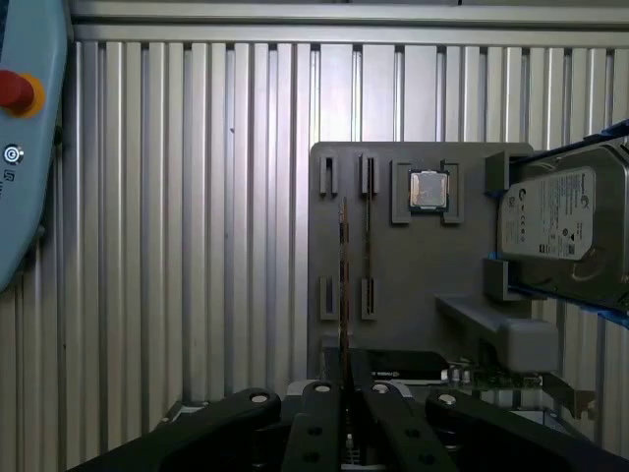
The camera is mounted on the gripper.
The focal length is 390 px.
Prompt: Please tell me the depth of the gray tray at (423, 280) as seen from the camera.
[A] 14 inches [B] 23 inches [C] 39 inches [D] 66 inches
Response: [A] 14 inches

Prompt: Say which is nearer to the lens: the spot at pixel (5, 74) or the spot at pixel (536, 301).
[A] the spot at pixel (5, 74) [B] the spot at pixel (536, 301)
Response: [A] the spot at pixel (5, 74)

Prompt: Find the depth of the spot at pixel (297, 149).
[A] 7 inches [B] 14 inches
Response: [B] 14 inches

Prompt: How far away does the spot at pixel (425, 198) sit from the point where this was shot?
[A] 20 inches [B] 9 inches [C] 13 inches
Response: [C] 13 inches

